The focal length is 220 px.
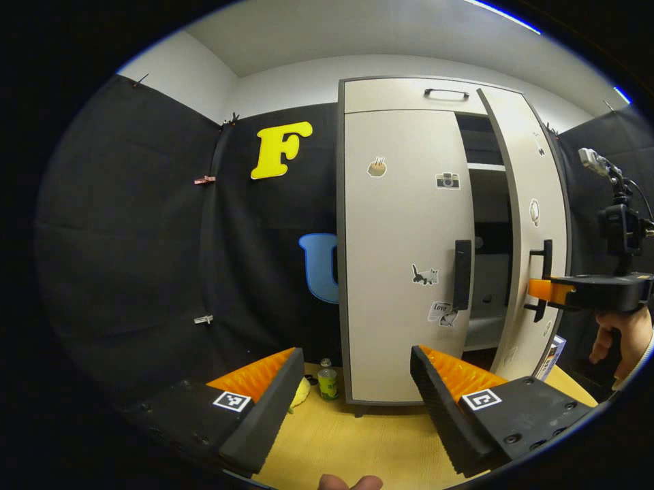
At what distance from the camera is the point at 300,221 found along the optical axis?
83.2cm

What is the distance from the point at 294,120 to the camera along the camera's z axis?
0.84 m

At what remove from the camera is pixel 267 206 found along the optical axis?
856 mm

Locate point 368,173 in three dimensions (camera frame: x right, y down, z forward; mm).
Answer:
(78, -159, 401)

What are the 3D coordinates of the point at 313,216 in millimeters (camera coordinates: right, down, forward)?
(-54, -125, 821)

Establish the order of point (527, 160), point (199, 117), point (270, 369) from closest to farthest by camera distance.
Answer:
1. point (270, 369)
2. point (527, 160)
3. point (199, 117)

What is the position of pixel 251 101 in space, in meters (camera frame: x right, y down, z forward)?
(-0.451, -0.887, 0.901)

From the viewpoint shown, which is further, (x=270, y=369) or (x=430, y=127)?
(x=430, y=127)

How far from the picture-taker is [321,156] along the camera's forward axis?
81.3cm

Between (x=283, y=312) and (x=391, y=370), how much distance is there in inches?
22.22

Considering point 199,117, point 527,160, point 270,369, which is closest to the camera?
point 270,369

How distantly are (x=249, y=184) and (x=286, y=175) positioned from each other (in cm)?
17.2

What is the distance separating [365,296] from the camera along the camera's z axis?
0.41 m

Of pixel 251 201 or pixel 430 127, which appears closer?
pixel 430 127

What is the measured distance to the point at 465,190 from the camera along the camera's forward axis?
1.134 feet

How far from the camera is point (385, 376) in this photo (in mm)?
400

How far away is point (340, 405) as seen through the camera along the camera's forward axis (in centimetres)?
53.7

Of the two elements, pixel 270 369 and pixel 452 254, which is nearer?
pixel 270 369

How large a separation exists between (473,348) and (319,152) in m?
0.90

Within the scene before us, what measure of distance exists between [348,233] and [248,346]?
85.4 cm

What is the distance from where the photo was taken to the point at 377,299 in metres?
0.40

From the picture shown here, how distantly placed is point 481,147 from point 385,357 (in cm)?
74.8

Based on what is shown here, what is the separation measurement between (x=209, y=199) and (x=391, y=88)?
0.86 metres
